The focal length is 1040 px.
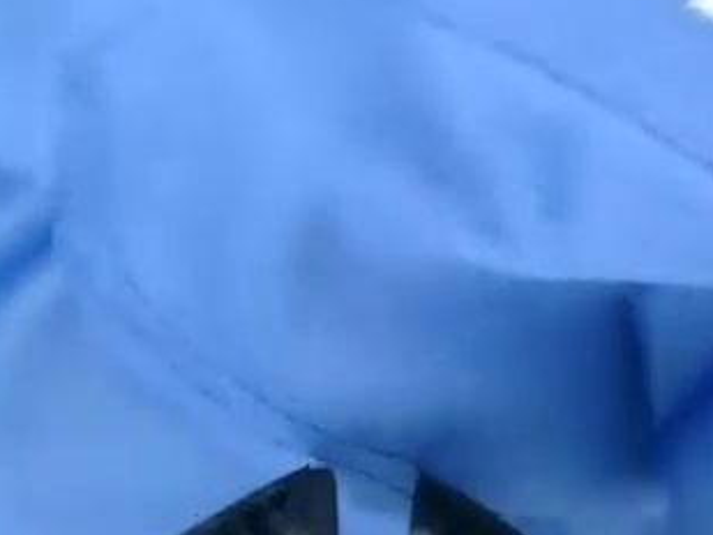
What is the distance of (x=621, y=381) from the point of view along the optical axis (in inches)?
4.97

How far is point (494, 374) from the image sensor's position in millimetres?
127

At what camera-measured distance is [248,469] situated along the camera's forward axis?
140mm

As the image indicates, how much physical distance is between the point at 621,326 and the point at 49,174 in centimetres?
7.1

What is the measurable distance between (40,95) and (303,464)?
56mm

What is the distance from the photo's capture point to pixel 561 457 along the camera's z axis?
0.131 metres

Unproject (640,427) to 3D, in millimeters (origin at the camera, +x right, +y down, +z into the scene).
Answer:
(36, 20, 129)

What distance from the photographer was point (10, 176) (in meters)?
0.128

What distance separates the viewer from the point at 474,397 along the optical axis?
0.422ft

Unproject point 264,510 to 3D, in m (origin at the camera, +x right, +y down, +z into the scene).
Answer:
(-0.011, 0.029, 0.121)

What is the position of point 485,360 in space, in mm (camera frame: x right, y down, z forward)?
(16, 11, 126)

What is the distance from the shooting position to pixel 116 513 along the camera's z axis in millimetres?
146

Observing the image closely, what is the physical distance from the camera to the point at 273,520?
0.394 feet

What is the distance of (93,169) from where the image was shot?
0.417ft
